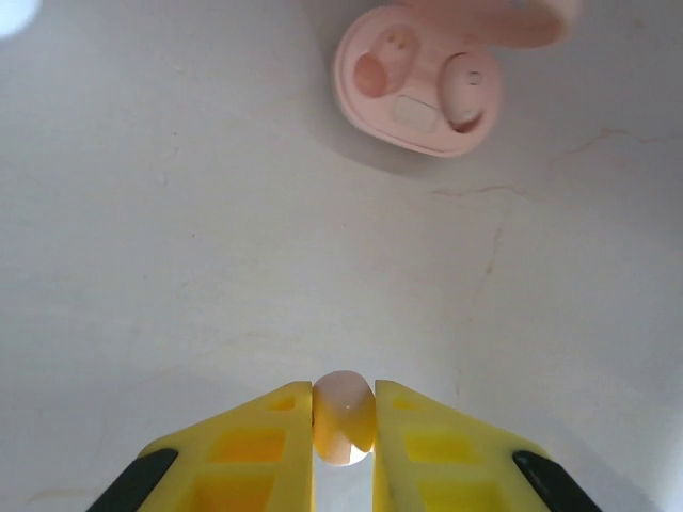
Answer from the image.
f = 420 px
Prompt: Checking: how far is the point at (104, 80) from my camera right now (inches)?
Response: Approximately 5.1 in.

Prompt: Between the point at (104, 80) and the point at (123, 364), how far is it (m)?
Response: Approximately 0.097 m.

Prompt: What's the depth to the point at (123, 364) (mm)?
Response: Approximately 151 mm.

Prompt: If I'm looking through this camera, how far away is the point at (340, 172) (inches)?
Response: Approximately 6.0 in.

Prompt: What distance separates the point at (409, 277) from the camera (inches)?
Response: Approximately 6.7 in.

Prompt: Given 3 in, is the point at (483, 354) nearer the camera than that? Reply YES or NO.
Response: NO.

